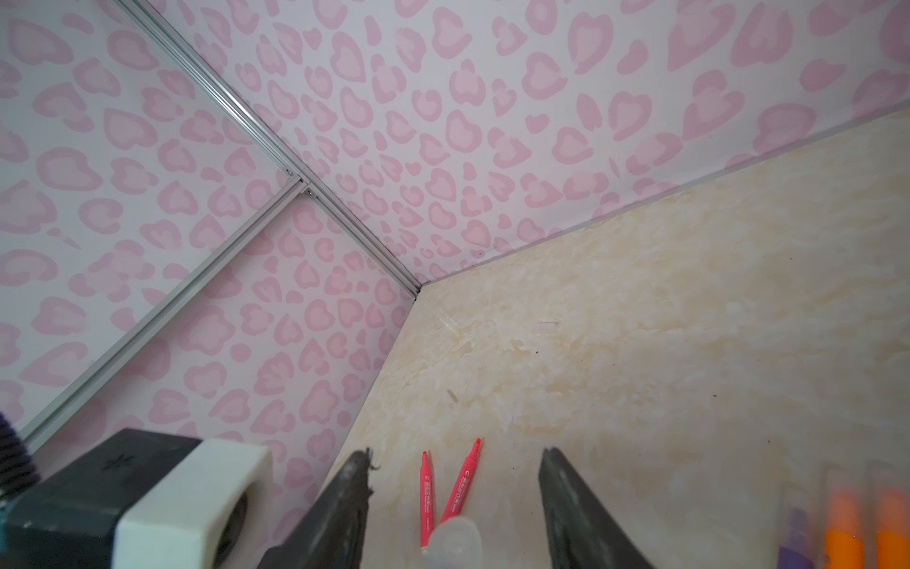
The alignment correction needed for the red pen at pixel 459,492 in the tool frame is 1.2 cm to the right and 30.0 cm down.
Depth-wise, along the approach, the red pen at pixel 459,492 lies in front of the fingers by 18.0 cm.
